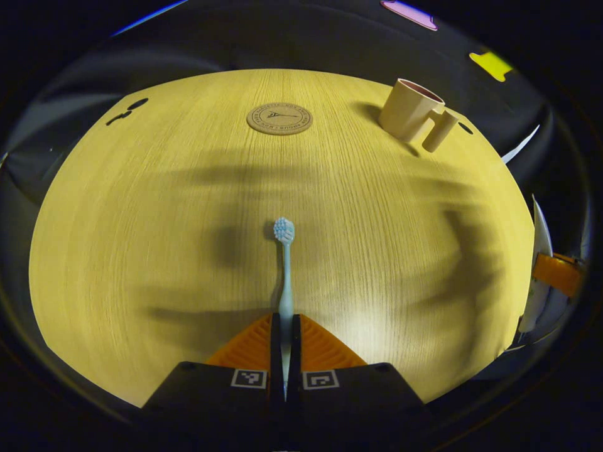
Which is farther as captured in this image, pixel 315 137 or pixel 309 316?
pixel 315 137

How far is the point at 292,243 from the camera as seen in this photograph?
0.545 feet

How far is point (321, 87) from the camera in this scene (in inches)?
12.23

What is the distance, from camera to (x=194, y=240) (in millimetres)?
154

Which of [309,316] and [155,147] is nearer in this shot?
[309,316]

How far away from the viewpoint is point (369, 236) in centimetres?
17.9

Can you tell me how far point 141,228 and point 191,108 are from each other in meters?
0.242

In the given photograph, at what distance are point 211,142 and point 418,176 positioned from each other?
0.872ft

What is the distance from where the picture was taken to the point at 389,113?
23.7 cm

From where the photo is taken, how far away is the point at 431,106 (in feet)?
0.592

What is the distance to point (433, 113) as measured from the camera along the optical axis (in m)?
0.186

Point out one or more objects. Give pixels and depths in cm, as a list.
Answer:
- toothbrush (284, 270): 15.1 cm
- table (138, 238): 14.4 cm

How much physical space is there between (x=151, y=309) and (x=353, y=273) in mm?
179

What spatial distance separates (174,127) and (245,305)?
0.927ft

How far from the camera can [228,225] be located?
16.5cm

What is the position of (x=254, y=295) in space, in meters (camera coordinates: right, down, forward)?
(-0.036, 0.061, 0.143)

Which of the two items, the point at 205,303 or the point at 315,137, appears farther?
the point at 315,137

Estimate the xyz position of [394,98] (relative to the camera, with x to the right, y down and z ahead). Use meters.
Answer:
(0.137, -0.208, 0.211)
